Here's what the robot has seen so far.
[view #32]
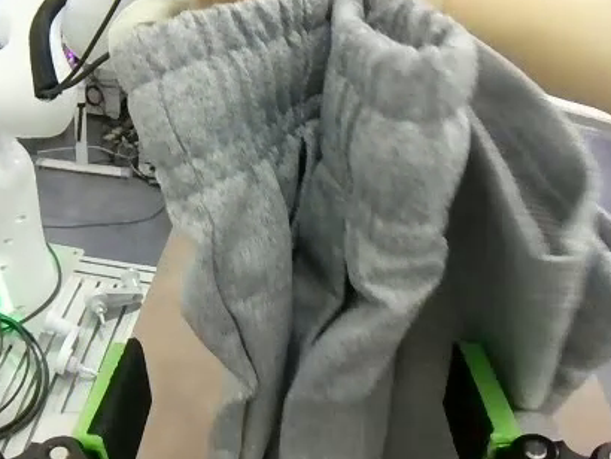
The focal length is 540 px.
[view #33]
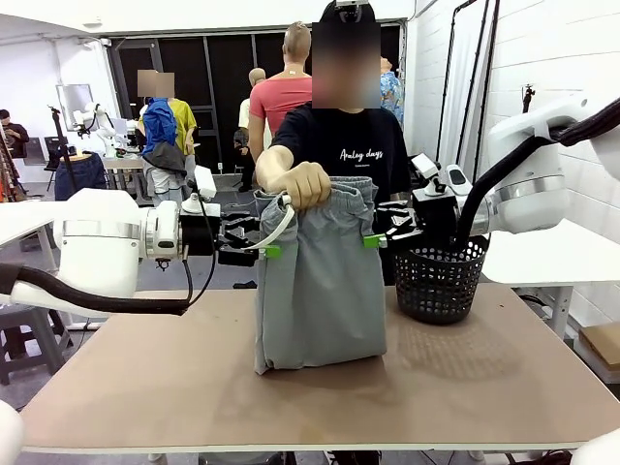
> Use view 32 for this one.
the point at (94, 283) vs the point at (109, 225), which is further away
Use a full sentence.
As for the point at (94, 283) and the point at (109, 225), the farther away is the point at (109, 225).
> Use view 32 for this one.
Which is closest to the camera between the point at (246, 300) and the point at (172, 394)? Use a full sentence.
Looking at the point at (246, 300) and the point at (172, 394), what sits nearer the lens is the point at (246, 300).
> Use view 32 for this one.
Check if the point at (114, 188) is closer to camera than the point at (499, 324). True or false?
False
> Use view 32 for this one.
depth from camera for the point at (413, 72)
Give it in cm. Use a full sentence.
The distance from the camera to the point at (413, 72) comes out to 9.0 cm.
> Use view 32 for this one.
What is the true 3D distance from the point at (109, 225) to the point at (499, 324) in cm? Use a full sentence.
As the crow flies, the point at (109, 225) to the point at (499, 324) is 235.1 cm.
